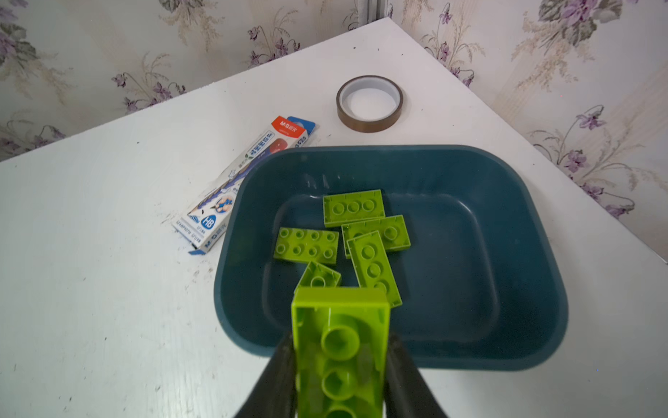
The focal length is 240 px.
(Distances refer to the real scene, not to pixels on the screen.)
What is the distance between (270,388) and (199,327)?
0.21m

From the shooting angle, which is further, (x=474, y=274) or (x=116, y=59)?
(x=116, y=59)

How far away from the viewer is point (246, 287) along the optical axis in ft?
0.70

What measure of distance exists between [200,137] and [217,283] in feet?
0.81

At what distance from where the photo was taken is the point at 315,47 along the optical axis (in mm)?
421

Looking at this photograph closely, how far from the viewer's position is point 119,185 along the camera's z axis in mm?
320

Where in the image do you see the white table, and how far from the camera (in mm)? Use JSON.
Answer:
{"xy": [100, 252], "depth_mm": 279}

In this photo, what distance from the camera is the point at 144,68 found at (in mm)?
400

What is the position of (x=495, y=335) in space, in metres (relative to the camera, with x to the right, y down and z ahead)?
(0.132, 0.096, 0.197)

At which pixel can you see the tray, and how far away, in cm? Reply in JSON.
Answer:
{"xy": [512, 200], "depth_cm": 20.1}

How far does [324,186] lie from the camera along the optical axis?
0.27 metres

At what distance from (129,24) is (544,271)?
0.57 meters

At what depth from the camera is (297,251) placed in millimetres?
240

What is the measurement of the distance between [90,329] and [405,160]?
1.126 ft

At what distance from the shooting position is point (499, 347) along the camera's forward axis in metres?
0.18

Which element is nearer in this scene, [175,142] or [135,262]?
[135,262]

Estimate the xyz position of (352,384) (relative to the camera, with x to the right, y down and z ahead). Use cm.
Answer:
(0.6, 5.3, 8.0)

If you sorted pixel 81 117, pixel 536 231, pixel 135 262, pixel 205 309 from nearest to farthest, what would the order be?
1. pixel 536 231
2. pixel 205 309
3. pixel 135 262
4. pixel 81 117

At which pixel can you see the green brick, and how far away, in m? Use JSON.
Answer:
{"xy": [339, 327], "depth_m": 0.077}

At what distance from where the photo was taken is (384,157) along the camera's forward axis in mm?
231
